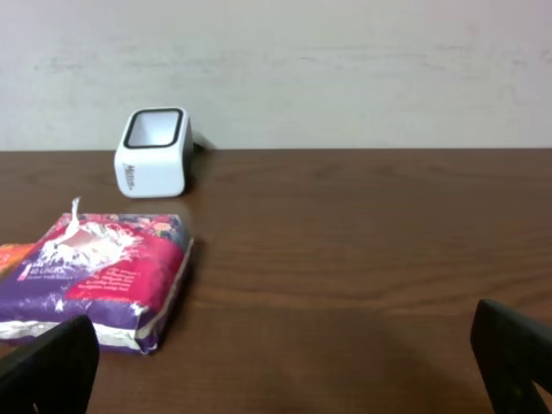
Find the depth of point <391, 165>. Roughly is fine. Reply in plain English.
Answer:
About 548 mm from the camera.
Find the depth of point <298, 243>. Roughly is fine. Reply in plain English.
Answer:
About 398 mm from the camera.
Find the depth of point <523, 294>. Roughly is fine. Reply in plain English.
Answer:
About 323 mm from the camera.
Find the depth of point <329, 366>. Roughly is fine. Reply in plain English.
Answer:
About 272 mm from the camera.
Find the depth of point <209, 87>. Roughly is fine. Reply in plain English.
Answer:
About 573 mm from the camera.
Find the depth of point <240, 194>. Roughly is fine. Reply in plain English.
Answer:
About 491 mm from the camera.
Camera distance of point <453, 346>? Roughly is fine. Reply in plain English.
Answer:
Estimated at 282 mm.
